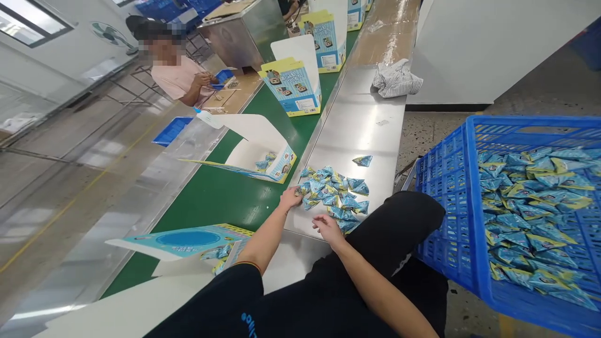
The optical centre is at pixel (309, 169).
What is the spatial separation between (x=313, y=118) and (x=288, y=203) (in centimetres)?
67.9

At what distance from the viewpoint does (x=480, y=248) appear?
33.2cm

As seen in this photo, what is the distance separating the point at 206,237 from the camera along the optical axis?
16.70 inches

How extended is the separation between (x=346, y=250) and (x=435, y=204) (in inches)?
10.16

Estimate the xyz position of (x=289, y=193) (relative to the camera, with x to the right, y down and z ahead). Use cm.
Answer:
(-7.6, 12.4, 57.2)

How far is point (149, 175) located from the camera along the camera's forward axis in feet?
3.34

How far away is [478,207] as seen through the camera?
1.204 ft

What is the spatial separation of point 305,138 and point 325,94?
44.7 centimetres

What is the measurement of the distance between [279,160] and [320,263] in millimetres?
485

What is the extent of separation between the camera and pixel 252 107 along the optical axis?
1.08m

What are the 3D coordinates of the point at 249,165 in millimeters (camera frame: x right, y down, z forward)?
(-302, -27, 747)

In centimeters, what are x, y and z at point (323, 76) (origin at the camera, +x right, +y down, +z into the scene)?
(10.1, -86.1, 101.5)

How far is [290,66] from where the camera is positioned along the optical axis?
59.5cm

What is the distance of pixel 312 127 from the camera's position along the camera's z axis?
34.04 inches

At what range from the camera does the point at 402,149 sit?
143.4 cm

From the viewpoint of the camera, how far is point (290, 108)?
0.84 m
